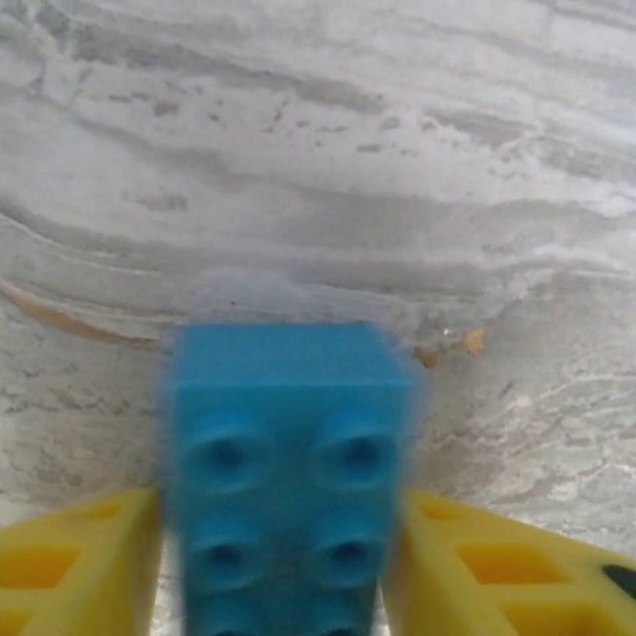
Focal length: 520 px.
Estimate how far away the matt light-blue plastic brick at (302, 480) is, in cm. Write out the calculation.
Actual span ≈ 3.1 cm
Edges: (164, 480), (399, 480)
Span in the image = 399 - 164 = 235 px
Distance from the camera = focal length × actual span / span in the image = 520 × 3.1 / 235 = 6.9 cm
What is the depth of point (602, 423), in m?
0.090
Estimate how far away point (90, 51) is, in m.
0.065
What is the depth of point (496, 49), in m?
0.067
